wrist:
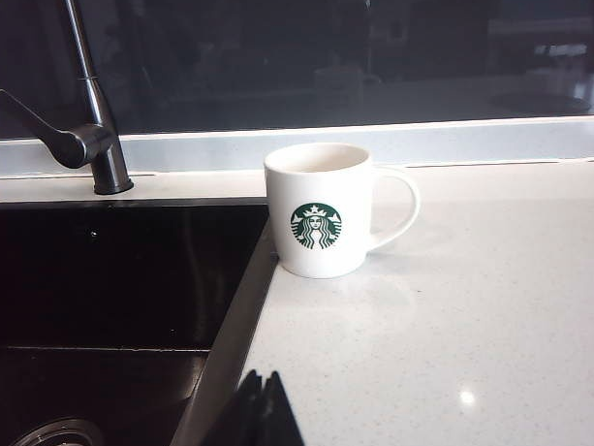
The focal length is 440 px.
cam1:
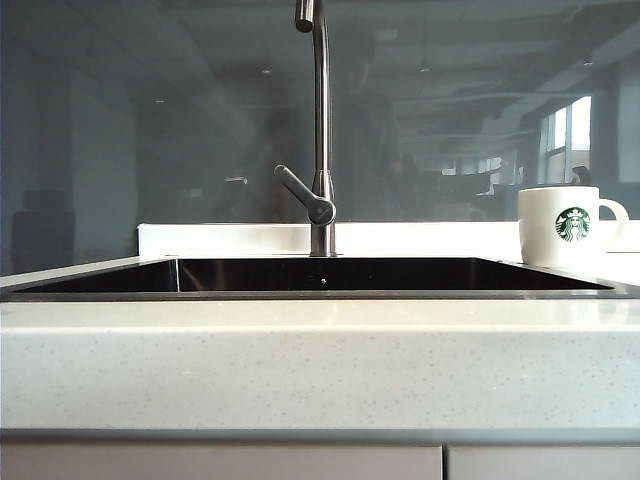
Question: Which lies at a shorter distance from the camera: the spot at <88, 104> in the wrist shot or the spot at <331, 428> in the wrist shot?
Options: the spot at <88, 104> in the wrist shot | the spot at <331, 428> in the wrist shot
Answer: the spot at <331, 428> in the wrist shot

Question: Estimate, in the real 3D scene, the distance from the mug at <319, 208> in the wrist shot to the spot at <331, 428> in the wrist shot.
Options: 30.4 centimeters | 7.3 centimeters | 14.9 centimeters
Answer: 14.9 centimeters

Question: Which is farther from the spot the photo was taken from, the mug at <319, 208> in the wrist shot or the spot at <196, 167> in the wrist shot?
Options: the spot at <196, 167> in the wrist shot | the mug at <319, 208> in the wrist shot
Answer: the spot at <196, 167> in the wrist shot

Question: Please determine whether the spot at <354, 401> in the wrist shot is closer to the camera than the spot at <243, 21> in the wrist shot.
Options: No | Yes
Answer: Yes

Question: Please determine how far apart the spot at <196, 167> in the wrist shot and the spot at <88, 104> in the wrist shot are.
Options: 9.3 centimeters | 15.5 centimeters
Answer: 15.5 centimeters

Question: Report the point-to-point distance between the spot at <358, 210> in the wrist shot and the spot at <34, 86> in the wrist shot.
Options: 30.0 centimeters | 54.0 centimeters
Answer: 54.0 centimeters

